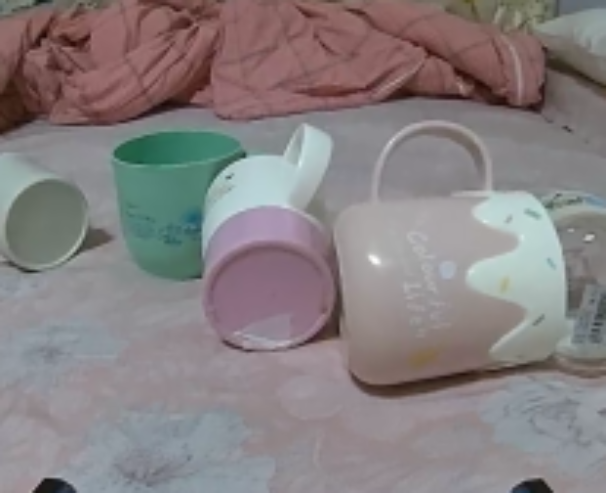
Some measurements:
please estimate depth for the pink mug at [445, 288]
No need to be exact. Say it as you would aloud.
one hundred ninety millimetres
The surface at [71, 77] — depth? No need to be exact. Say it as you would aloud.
one thousand seventeen millimetres
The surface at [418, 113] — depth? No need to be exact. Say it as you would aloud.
eight hundred eighty-nine millimetres
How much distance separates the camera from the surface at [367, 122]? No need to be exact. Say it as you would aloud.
eight hundred ten millimetres
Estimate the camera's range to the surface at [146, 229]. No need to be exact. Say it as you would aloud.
three hundred twenty-eight millimetres
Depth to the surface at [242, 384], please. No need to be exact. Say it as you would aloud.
two hundred twenty millimetres
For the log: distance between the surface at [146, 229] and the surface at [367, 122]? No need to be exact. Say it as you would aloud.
five hundred fifty-eight millimetres
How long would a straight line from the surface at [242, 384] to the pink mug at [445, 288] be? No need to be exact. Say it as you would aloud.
ninety-eight millimetres
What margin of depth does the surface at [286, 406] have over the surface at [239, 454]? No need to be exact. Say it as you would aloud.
twenty-nine millimetres
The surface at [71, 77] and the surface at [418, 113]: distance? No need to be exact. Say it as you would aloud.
seven hundred forty-one millimetres
